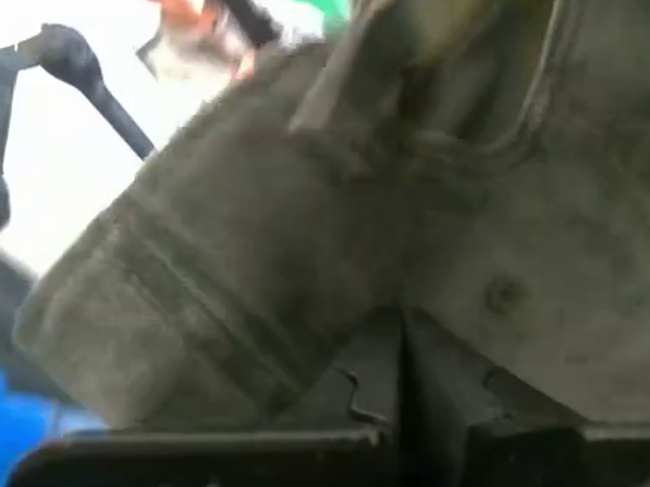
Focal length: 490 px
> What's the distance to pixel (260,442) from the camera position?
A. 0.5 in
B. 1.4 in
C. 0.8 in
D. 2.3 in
B. 1.4 in
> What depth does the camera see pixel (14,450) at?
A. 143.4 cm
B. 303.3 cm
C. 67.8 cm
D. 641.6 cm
C. 67.8 cm
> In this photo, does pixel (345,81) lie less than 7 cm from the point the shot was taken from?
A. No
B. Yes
A. No
